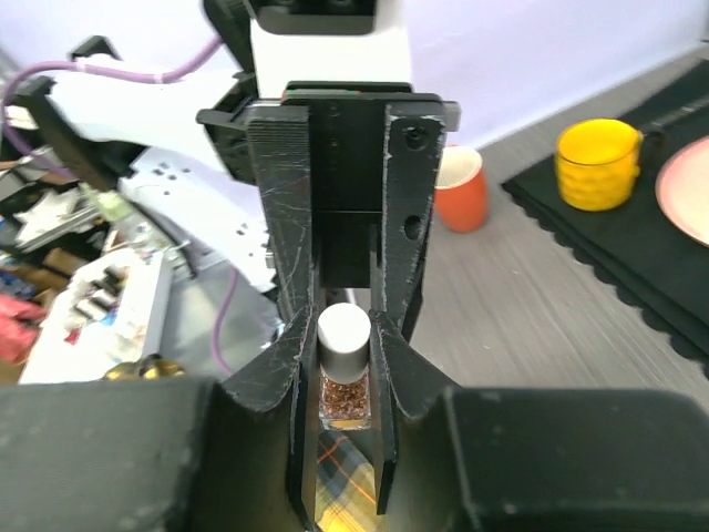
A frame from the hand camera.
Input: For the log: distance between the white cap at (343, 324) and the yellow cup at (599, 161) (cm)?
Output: ~49 centimetres.
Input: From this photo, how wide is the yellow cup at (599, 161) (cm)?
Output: ~10 centimetres.
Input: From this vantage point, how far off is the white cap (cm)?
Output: ~12 centimetres.
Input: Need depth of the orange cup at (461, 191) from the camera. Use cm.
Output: ~56 centimetres.
